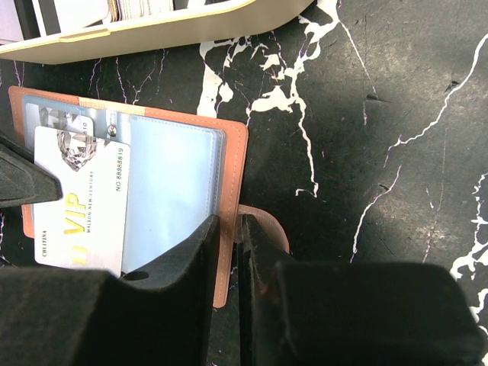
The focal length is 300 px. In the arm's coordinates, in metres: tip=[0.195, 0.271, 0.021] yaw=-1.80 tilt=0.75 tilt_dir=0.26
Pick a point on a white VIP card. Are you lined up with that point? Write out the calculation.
White VIP card: at (78, 234)
Spot straight below the gripper: (231, 217)
Error right in the picture ~ -0.097 m
Error up in the picture ~ -0.022 m
Picture right, in the arm's axes = (cos(yaw), sin(yaw)) = (cos(-1.80), sin(-1.80)) = (-0.227, -0.974)
Picture up, in the arm's axes = (-sin(yaw), cos(yaw)) = (0.974, -0.227)
Move = error right * picture right + error up * picture up = -0.097 * (-0.227, -0.974) + (-0.022) * (0.974, -0.227) = (0.001, 0.099) m
Target = tip + move = (0.195, 0.271) + (0.001, 0.099) = (0.196, 0.370) m
Length of the move = sqrt(0.001**2 + 0.099**2) = 0.099 m
Lined up (within 0.02 m)? 0.099 >= 0.02, so no
